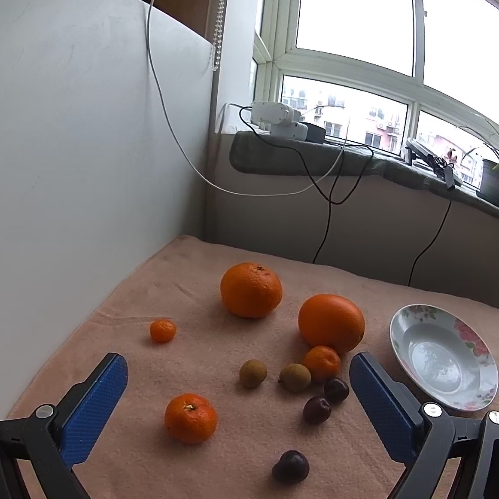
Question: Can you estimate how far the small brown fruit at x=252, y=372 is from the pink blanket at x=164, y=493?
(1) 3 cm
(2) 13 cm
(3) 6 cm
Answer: (2)

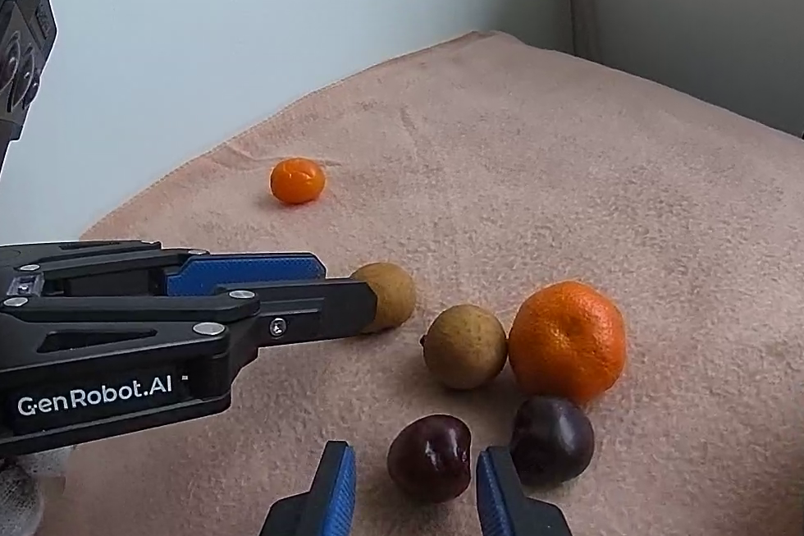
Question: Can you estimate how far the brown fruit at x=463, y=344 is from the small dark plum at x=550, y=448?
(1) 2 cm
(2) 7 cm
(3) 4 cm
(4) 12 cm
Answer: (3)

